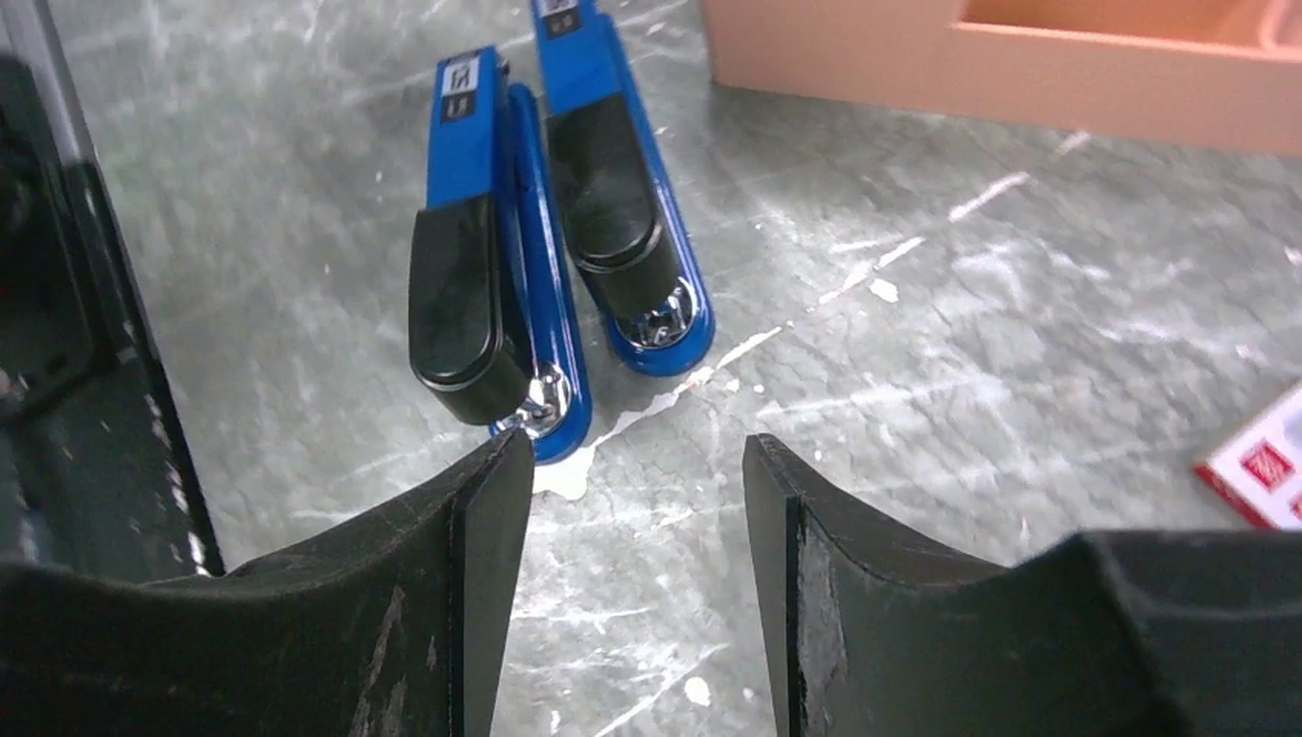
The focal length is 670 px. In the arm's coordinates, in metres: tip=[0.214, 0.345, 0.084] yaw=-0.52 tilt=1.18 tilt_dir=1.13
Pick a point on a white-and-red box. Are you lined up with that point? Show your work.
White-and-red box: at (1250, 467)
Going straight down, the gripper lands at: (692, 489)
Gap right in the image: about 0.157 m
Gap up in the image: about 0.001 m
Image right, in the arm's axes = (cos(yaw), sin(yaw)) = (cos(-0.52), sin(-0.52)) = (0.868, -0.497)
Image up, in the arm's axes = (-sin(yaw), cos(yaw)) = (0.497, 0.868)
Move = gap right * image right + gap up * image up = 0.157 * (0.868, -0.497) + 0.001 * (0.497, 0.868) = (0.137, -0.077) m
New position = tip + move = (0.214, 0.345) + (0.137, -0.077) = (0.351, 0.268) m
Distance to move = sqrt(0.137^2 + (-0.077)^2) = 0.157 m
Lined up (within 0.02 m)? 0.157 >= 0.02, so no
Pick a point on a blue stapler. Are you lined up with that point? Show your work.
Blue stapler: at (495, 346)
Going straight down, the gripper lands at: (692, 489)
Gap right in the image: about -0.042 m
Gap up in the image: about 0.031 m
Image right, in the arm's axes = (cos(yaw), sin(yaw)) = (cos(-0.52), sin(-0.52)) = (0.868, -0.497)
Image up, in the arm's axes = (-sin(yaw), cos(yaw)) = (0.497, 0.868)
Move = gap right * image right + gap up * image up = -0.042 * (0.868, -0.497) + 0.031 * (0.497, 0.868) = (-0.021, 0.048) m
New position = tip + move = (0.214, 0.345) + (-0.021, 0.048) = (0.193, 0.393) m
Distance to move = sqrt((-0.021)^2 + 0.048^2) = 0.052 m
Lined up (within 0.02 m)? 0.052 >= 0.02, so no
